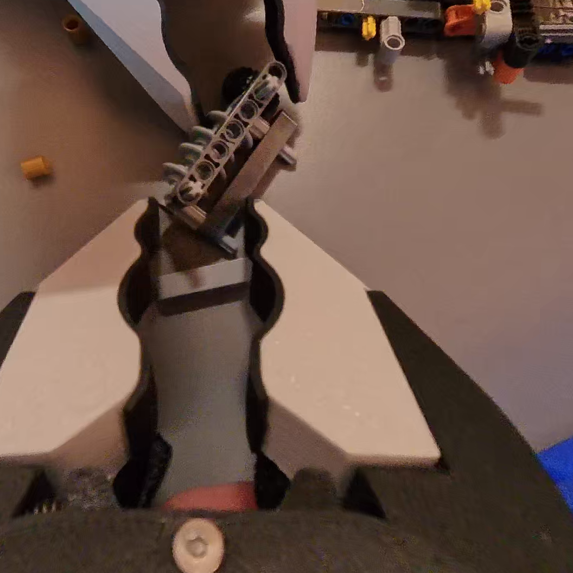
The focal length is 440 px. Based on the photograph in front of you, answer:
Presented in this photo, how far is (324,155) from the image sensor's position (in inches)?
6.47

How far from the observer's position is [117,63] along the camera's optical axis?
0.516 feet

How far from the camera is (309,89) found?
0.152 metres

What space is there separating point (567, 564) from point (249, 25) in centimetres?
18.1

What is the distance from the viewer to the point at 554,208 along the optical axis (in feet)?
0.570

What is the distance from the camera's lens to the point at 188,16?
0.541 ft

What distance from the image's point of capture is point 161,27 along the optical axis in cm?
12.0

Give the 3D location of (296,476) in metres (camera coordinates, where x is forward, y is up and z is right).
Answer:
(0.064, -0.026, 0.000)

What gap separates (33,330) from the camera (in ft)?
0.250

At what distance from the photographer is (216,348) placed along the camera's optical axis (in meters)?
0.147

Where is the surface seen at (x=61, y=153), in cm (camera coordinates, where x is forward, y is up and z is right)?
(14.8, 5.0, -8.5)

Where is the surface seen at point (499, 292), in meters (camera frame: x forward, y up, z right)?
(0.165, 0.000, 0.069)

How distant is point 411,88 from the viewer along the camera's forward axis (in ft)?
0.571
